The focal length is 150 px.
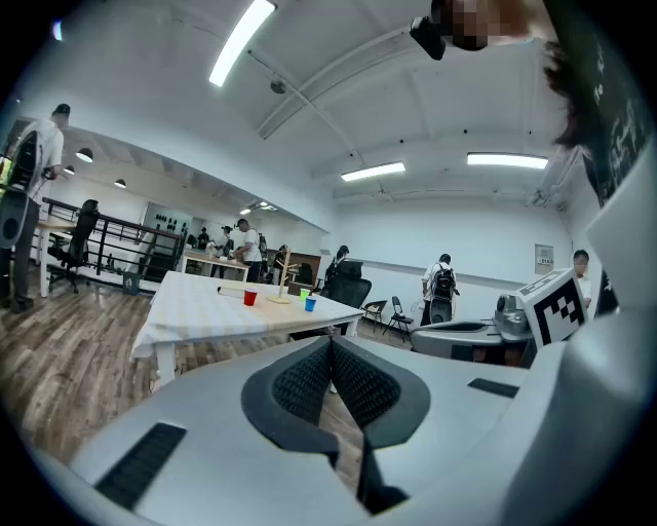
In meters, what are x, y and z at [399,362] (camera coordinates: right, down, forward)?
(0.037, 0.051, 0.067)

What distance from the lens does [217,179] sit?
8.090ft

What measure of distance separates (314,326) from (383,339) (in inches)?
103.77

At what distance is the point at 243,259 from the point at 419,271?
13.147 feet

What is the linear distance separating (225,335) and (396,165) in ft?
10.231

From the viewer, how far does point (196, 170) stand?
6.963 feet

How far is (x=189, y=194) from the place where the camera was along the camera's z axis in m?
3.848

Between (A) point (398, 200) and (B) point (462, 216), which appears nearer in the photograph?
(B) point (462, 216)

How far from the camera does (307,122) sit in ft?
8.029

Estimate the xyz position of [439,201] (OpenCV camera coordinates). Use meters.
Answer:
(2.775, -1.468, 3.221)

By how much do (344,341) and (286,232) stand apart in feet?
20.854

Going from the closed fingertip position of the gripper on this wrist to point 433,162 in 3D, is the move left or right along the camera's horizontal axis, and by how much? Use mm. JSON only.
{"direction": "right", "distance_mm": 2219}

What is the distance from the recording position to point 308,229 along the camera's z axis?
5.603 metres

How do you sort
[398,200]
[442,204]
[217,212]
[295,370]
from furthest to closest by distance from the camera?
[217,212]
[398,200]
[442,204]
[295,370]

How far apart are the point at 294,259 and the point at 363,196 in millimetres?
3307

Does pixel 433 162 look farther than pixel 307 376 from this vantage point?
Yes

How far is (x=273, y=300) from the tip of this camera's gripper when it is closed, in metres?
0.896

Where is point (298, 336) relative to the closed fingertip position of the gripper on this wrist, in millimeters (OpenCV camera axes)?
(-272, 623, 1190)

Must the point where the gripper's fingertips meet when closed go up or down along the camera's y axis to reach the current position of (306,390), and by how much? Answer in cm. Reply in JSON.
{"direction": "down", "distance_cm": 2.1}

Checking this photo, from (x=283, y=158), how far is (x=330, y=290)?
11.258ft

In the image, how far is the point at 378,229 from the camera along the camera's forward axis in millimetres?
4105

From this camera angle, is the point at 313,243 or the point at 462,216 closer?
the point at 462,216

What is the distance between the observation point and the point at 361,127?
235.5cm

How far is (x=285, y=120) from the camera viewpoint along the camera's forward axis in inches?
92.19

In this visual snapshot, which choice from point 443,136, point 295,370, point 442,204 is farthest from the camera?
point 442,204

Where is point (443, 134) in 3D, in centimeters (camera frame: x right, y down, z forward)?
(203.5, -222.8, 187.2)

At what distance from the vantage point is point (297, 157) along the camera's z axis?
3.552m
